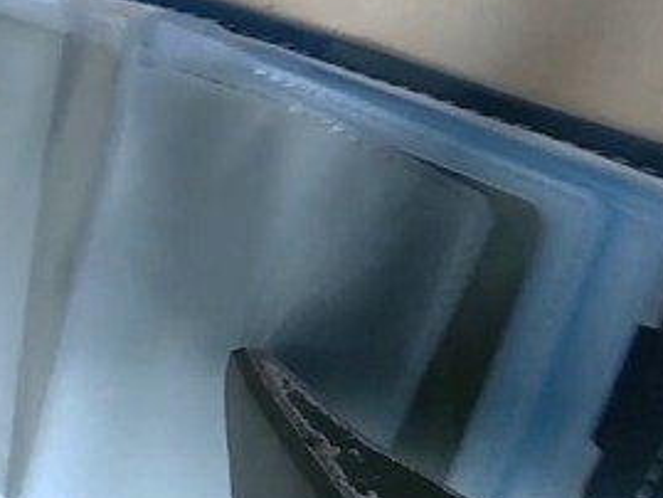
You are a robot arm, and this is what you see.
Q: Based on this photo, what's the distance between pixel [435, 393] and pixel [292, 297], in centimetres? Reply in plain English.
A: The Euclidean distance from pixel [435, 393] to pixel [292, 297] measures 2.3 centimeters.
Q: Based on this photo, what's the distance between pixel [18, 459] and pixel [521, 80], in centimetres? Reply in plain English.
A: The Euclidean distance from pixel [18, 459] to pixel [521, 80] measures 10.5 centimeters.
Q: Based on this photo, what's the distance between pixel [240, 343] and pixel [274, 489], in centimetres? Reply in plain English.
A: The Euclidean distance from pixel [240, 343] to pixel [274, 489] measures 4.7 centimeters.
Q: Please report the distance between the lens and pixel [274, 489]. In centimetres, please. Reply in plain English.
A: The camera sees pixel [274, 489] at a depth of 11.3 centimeters.
Q: What's the additional depth of pixel [18, 459] compared with pixel [637, 452], in centimetres? Reply in plain English.
A: Along the optical axis, pixel [18, 459] is offset behind pixel [637, 452] by 4.0 centimeters.
Q: Tell me the depth offset from pixel [521, 80] to pixel [240, 343]. In centimetres, please. Reply in plain English.
A: The depth of pixel [240, 343] minus the depth of pixel [521, 80] comes out to 2.4 centimeters.
